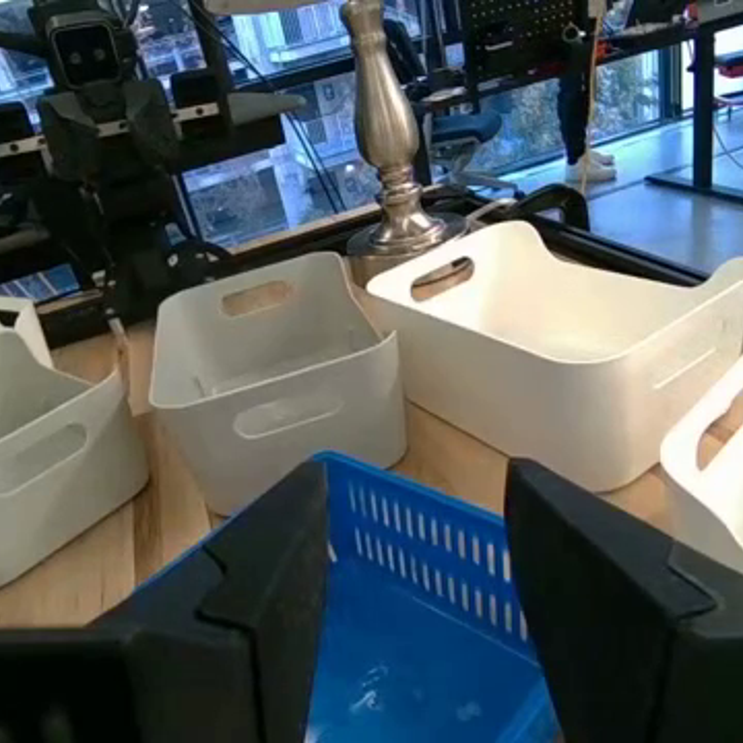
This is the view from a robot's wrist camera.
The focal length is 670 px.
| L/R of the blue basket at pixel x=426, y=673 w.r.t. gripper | right |
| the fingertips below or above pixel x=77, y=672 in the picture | above |
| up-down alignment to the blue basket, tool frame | 15.2 centimetres down |
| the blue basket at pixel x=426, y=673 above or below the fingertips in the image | below |
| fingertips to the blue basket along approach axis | 11.3 centimetres |
